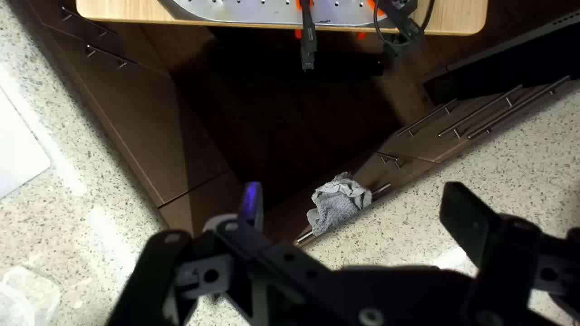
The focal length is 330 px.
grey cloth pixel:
(339, 203)
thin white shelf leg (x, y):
Not in view
